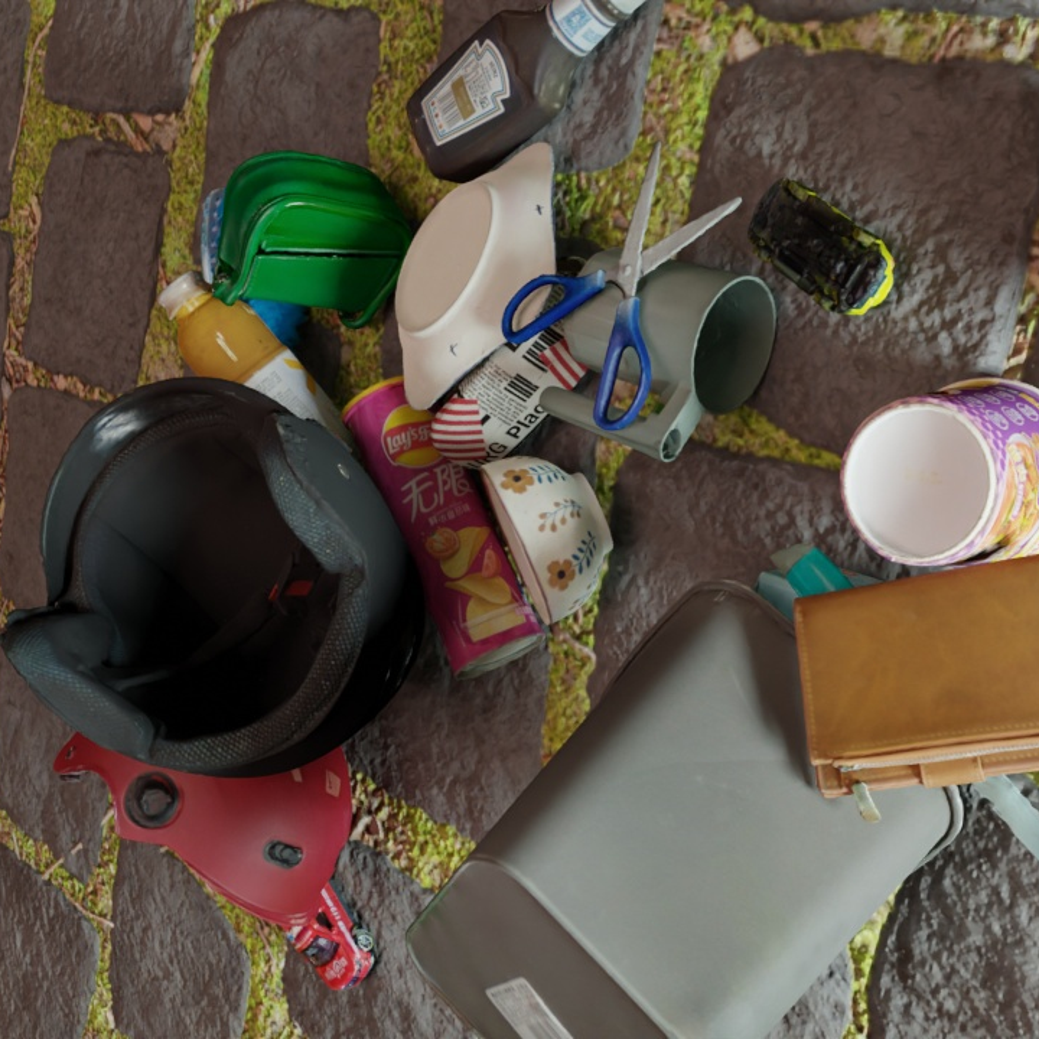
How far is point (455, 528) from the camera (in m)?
0.90
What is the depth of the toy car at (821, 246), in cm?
76.5
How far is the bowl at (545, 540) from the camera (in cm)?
86.7
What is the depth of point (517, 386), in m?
0.84
